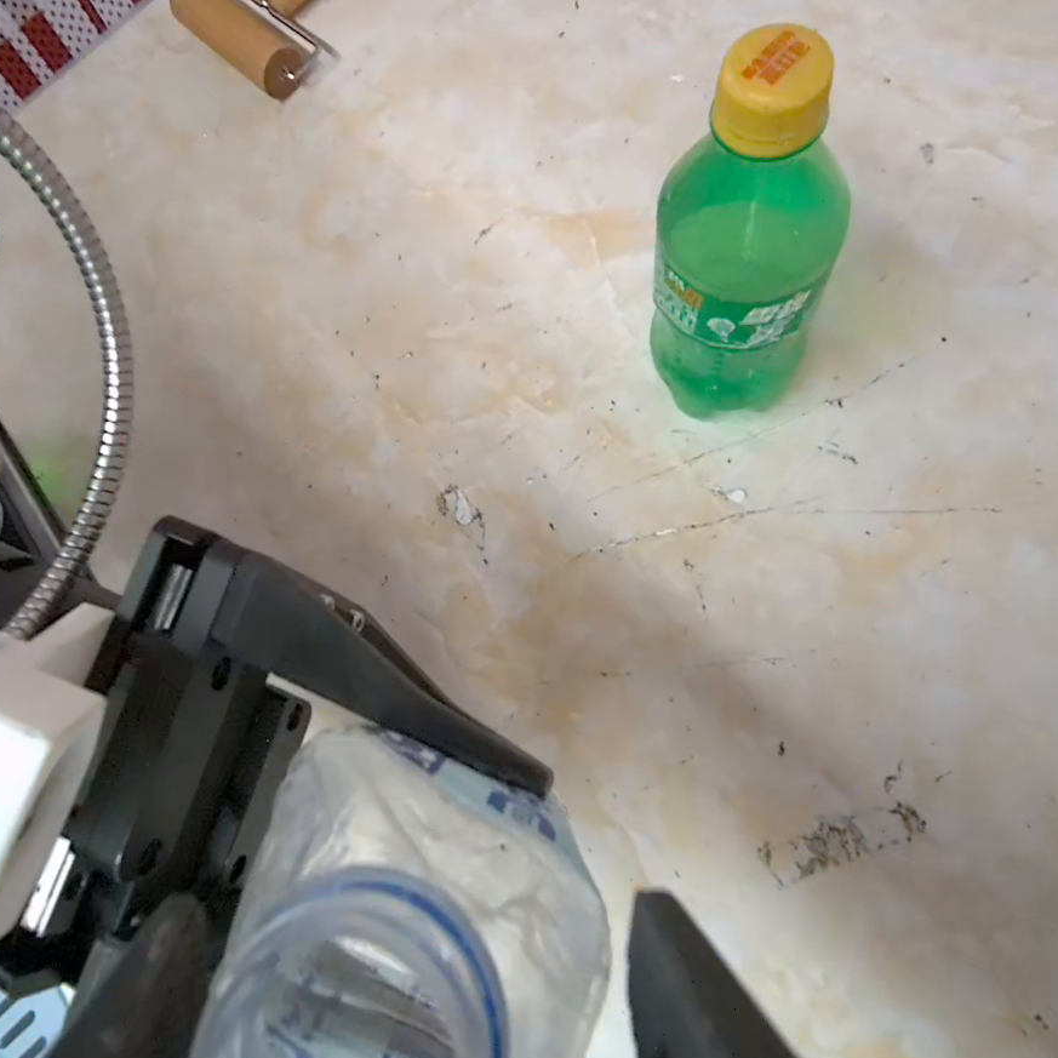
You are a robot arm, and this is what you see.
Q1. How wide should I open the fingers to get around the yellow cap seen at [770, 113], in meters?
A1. 0.029

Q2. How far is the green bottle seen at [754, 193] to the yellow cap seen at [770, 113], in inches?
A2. 1.1

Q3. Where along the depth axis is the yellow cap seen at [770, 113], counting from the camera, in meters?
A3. 0.226

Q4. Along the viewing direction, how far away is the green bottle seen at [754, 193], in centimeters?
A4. 25.0

